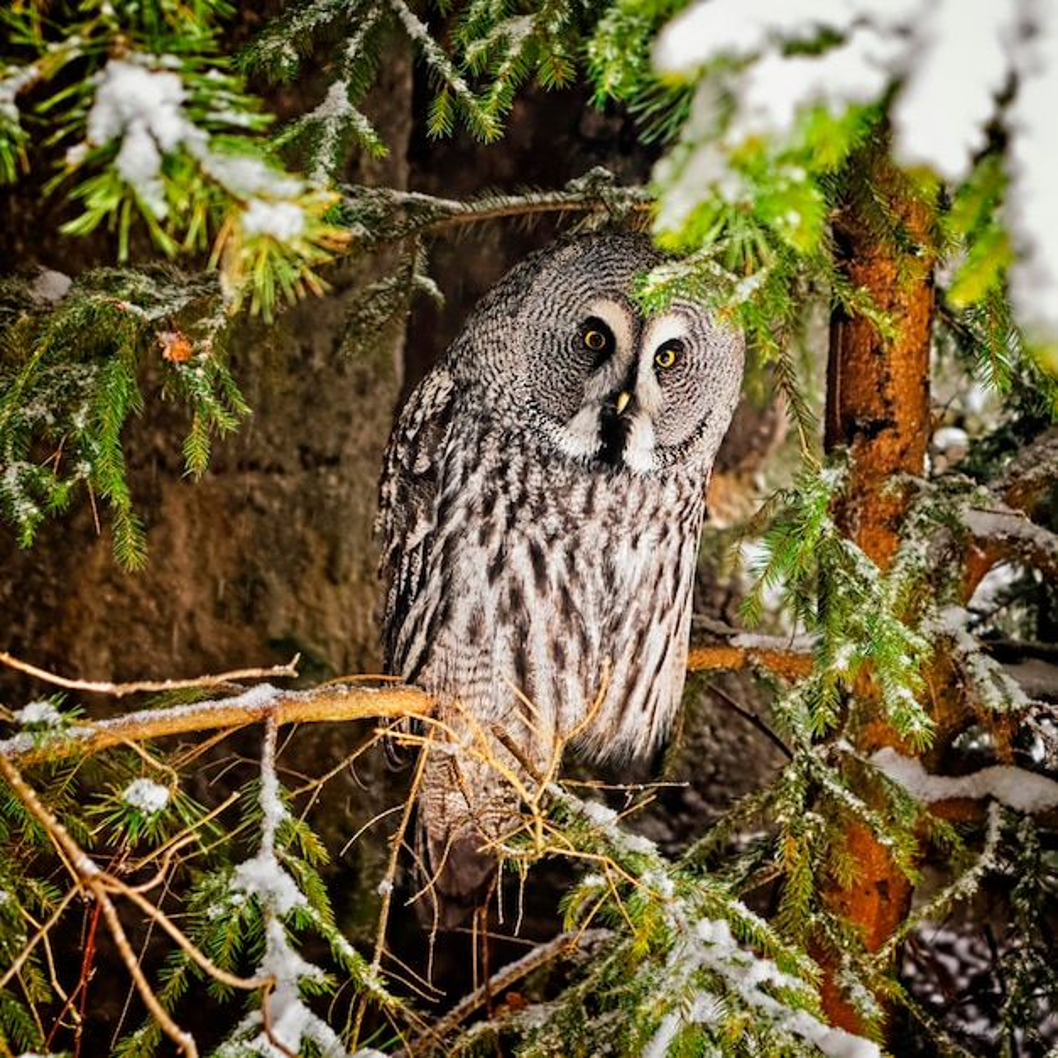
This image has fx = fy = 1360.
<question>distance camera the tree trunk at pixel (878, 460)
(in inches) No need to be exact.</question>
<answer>48 in</answer>
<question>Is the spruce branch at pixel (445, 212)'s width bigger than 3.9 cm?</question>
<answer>no</answer>
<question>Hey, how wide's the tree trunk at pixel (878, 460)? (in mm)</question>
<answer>85 mm</answer>
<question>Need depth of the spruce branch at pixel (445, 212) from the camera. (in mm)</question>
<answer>1251 mm</answer>
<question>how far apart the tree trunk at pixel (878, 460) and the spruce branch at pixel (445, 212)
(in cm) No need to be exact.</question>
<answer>45 cm</answer>
